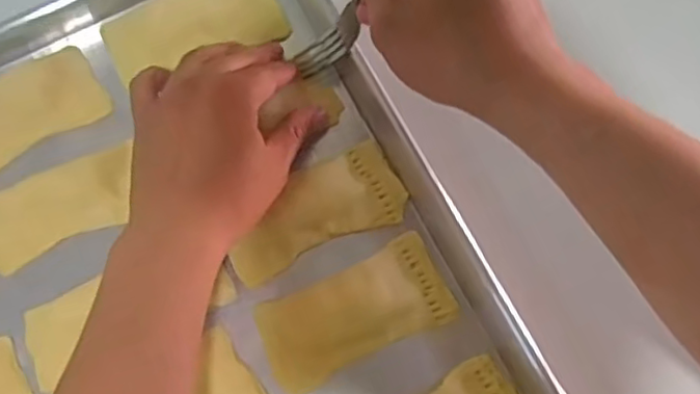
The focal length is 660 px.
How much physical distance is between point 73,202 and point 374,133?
190mm

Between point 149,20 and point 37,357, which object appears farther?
point 149,20

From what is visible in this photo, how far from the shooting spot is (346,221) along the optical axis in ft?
1.307

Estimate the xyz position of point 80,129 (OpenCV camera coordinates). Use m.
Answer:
(-0.174, -0.044, 0.417)

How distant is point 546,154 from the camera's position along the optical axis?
285 mm

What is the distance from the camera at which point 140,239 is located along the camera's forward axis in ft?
1.025

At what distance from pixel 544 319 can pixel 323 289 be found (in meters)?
0.139

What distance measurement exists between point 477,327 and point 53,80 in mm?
308

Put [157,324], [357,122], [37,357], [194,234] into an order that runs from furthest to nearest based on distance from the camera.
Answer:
1. [357,122]
2. [37,357]
3. [194,234]
4. [157,324]

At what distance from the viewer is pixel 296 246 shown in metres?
0.395

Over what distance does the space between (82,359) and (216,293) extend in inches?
4.52

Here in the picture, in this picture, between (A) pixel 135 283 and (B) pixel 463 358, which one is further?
(B) pixel 463 358

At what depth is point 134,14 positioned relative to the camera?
0.431 metres

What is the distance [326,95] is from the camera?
0.424m

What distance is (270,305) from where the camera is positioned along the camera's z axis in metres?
0.380

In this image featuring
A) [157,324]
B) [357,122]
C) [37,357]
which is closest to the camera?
[157,324]

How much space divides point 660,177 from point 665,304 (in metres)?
0.056

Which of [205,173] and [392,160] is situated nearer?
[205,173]

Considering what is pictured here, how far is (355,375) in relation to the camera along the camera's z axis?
0.375 meters

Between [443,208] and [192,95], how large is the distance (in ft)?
0.514

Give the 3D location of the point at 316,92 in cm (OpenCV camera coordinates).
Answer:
(-2.2, -6.7, 42.3)

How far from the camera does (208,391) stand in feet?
1.205

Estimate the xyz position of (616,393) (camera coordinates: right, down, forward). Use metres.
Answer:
(0.157, 0.116, 0.390)
